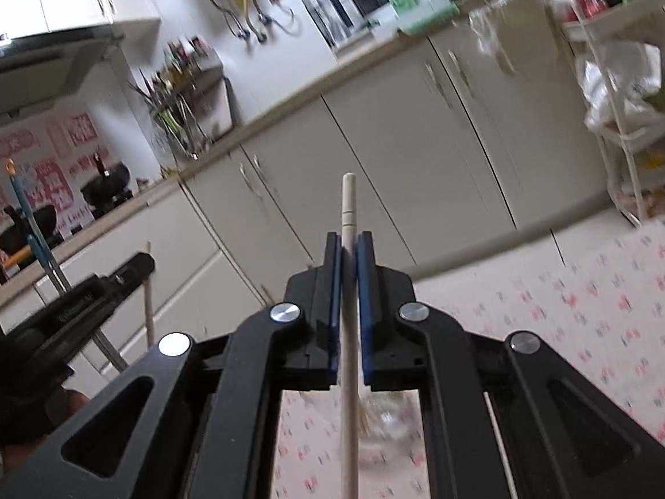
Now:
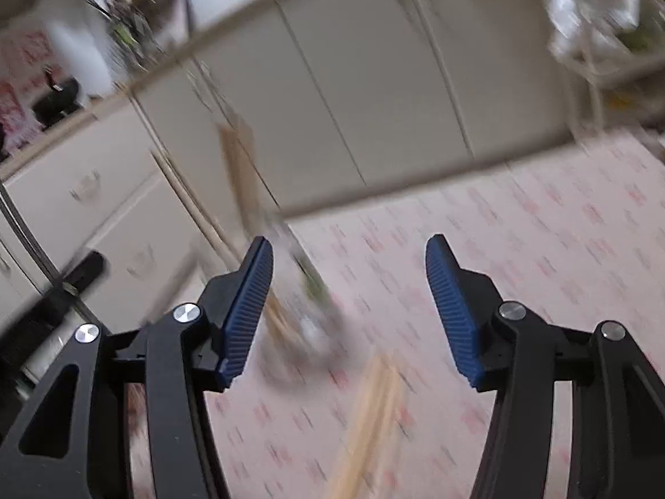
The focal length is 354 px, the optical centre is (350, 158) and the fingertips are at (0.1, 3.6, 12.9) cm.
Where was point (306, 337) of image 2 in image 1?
[385, 429]
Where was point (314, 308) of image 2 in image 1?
[390, 402]
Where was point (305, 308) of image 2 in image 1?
[383, 403]
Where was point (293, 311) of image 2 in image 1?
[374, 408]
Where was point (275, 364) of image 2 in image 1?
[362, 451]
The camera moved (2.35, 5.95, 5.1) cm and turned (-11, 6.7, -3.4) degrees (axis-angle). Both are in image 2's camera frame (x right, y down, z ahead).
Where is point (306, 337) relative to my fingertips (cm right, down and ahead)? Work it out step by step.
In image 1: (385, 429)
Lens distortion: too large to triangulate
Depth ≈ 27.3 cm
Right of the camera ≈ -3.7 cm
Down from the camera ≈ 15.3 cm
Offset = (right, down, depth) − fingertips = (-3.7, 15.3, 27.3) − (0.1, 3.6, 12.9) = (-3.8, 11.7, 14.4) cm
Would the fingertips close on that exact spot? no
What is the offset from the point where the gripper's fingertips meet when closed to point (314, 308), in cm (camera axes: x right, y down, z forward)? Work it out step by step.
In image 1: (390, 402)
Lens distortion: too large to triangulate
Depth ≈ 26.5 cm
Right of the camera ≈ -2.9 cm
Down from the camera ≈ 12.0 cm
Offset = (right, down, depth) − fingertips = (-2.9, 12.0, 26.5) − (0.1, 3.6, 12.9) = (-3.0, 8.4, 13.6) cm
Would the fingertips close on that exact spot? no
